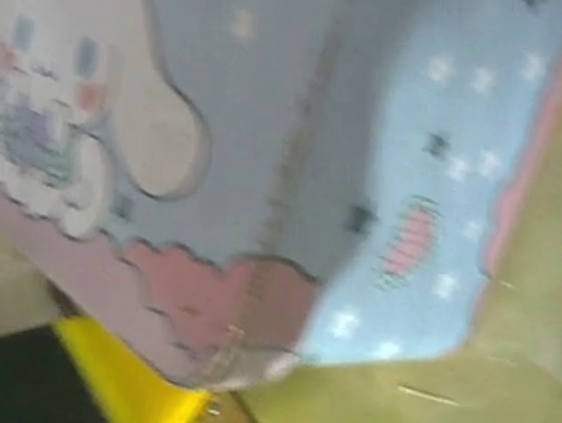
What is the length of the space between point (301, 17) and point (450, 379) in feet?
0.314

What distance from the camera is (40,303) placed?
0.307 meters

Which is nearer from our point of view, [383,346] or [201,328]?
[201,328]

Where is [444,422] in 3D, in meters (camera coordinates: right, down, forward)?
(0.038, 0.049, 0.160)

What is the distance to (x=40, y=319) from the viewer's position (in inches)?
12.02

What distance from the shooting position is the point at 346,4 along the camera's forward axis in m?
0.097

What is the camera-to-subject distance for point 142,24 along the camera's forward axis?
0.132 metres

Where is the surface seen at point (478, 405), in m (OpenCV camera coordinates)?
(0.045, 0.044, 0.155)

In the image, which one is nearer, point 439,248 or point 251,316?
point 251,316

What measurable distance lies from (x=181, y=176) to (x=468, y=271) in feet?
0.219

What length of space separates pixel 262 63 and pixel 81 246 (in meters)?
0.058

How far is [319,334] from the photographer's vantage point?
0.388 ft

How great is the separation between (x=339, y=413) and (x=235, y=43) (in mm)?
109

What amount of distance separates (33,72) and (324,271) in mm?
91

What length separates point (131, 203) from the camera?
0.129 m

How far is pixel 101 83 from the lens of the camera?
0.140 m

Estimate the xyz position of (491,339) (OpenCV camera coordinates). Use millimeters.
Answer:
(47, 29, 154)

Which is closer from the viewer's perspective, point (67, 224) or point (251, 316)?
point (251, 316)

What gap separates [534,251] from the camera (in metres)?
0.150

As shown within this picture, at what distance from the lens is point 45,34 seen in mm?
159

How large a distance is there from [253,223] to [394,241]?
31mm
